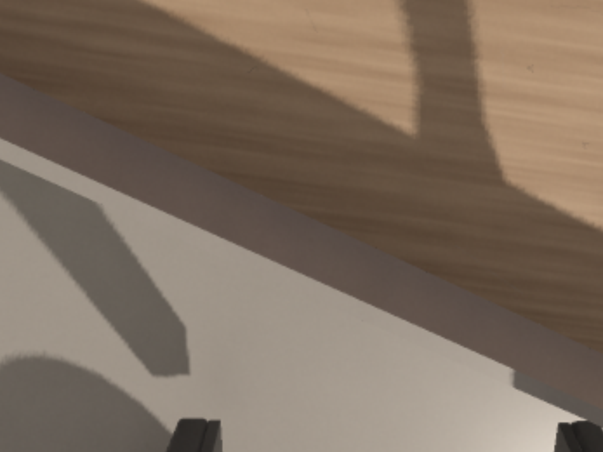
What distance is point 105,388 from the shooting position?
0.542 feet

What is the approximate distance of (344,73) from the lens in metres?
0.138

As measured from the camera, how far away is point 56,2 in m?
0.136

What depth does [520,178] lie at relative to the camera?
0.145m

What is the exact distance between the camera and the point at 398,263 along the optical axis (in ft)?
0.495

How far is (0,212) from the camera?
0.491 ft

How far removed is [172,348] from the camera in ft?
0.526

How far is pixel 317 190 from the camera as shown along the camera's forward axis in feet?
0.485
